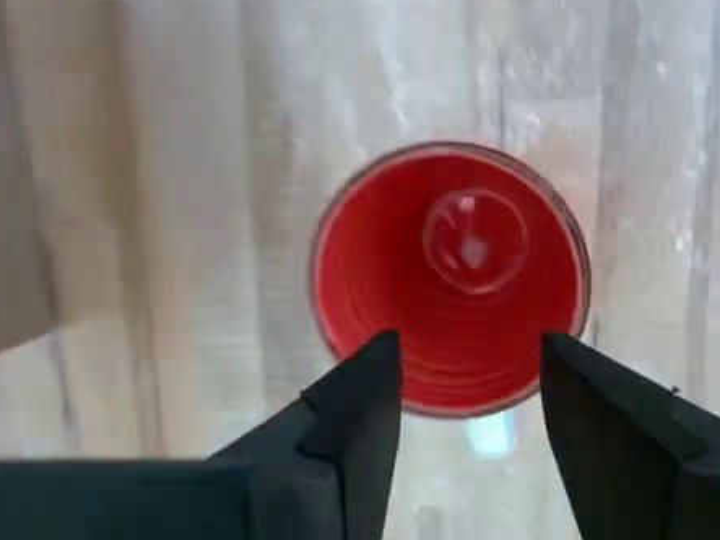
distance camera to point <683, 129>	21.7 cm
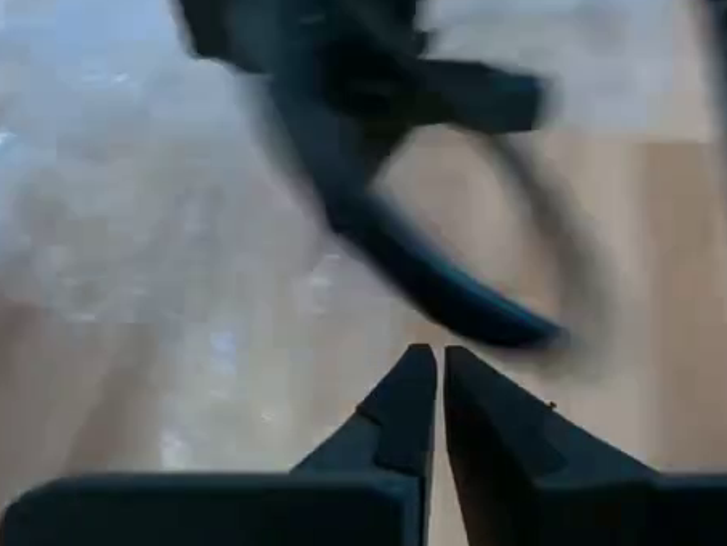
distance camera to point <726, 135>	28.3 cm
